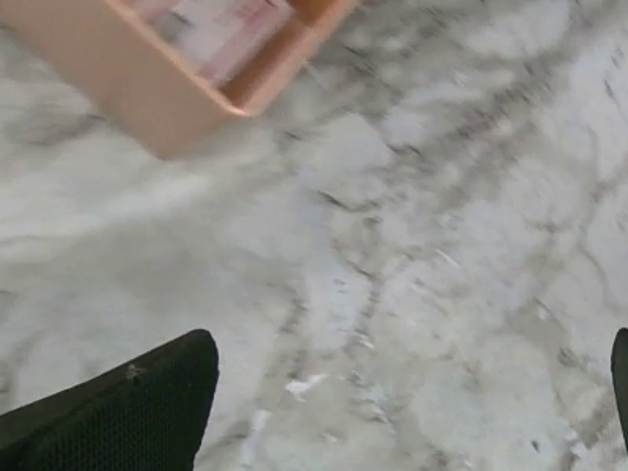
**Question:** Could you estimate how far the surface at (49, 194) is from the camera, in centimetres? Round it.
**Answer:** It's about 25 cm away.

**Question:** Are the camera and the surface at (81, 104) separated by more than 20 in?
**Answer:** No

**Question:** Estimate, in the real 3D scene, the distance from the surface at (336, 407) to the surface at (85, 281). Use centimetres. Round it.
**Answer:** roughly 11 cm

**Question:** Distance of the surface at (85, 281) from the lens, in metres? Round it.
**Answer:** I'd say 0.25 m.

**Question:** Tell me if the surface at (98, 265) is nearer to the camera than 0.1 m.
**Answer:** No

